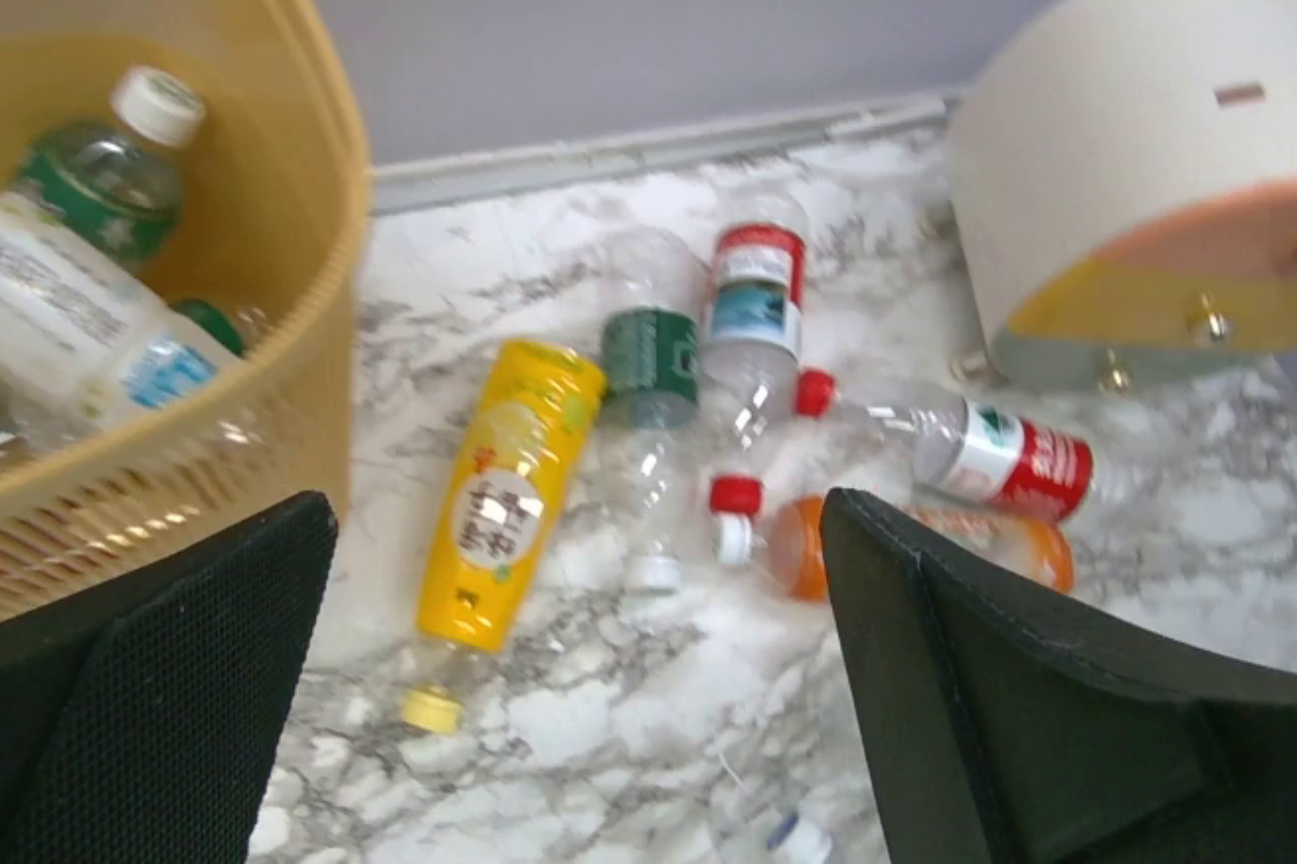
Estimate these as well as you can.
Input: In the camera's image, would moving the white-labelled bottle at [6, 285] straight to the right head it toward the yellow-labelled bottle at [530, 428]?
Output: Yes
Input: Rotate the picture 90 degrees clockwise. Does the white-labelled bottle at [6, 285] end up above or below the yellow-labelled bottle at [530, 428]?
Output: Above
